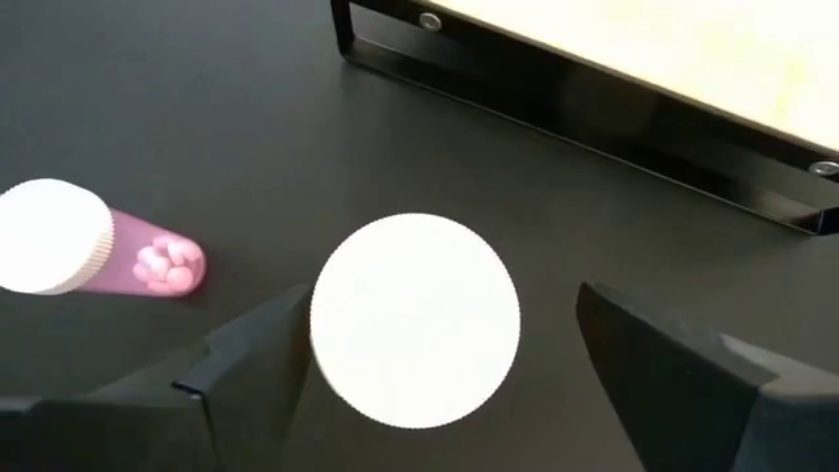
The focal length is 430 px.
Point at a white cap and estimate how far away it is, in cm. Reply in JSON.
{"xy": [413, 319], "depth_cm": 8.6}
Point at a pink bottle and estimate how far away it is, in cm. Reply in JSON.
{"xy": [79, 243], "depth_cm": 9.6}
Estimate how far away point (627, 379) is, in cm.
8.8
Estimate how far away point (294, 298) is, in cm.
9.7
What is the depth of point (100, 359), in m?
0.15
